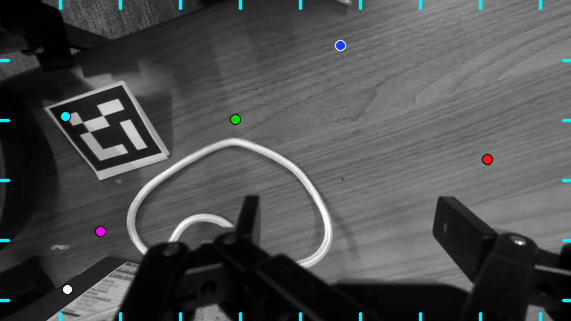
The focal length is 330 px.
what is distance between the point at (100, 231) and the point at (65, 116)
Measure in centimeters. Around 10.5 centimetres
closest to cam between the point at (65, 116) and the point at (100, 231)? The point at (65, 116)
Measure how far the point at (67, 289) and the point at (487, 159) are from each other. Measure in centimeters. Around 33.3 centimetres
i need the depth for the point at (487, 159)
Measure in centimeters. Around 25.5 centimetres
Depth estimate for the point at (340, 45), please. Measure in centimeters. Around 25.0 centimetres
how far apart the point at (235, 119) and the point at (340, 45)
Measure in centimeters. Around 10.0 centimetres
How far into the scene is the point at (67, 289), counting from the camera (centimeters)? Around 24.3 centimetres
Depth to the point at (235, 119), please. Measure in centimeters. Around 26.6 centimetres
